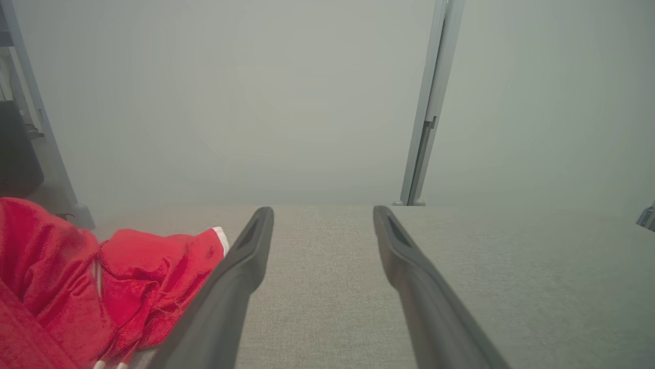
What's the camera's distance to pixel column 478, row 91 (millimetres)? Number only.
664
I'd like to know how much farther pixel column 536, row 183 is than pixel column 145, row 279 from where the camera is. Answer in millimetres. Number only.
567
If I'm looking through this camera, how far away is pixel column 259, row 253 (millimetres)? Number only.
82
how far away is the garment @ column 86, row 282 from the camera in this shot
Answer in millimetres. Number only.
192
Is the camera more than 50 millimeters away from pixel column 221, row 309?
Yes.
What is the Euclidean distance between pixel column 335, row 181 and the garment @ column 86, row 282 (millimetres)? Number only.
595
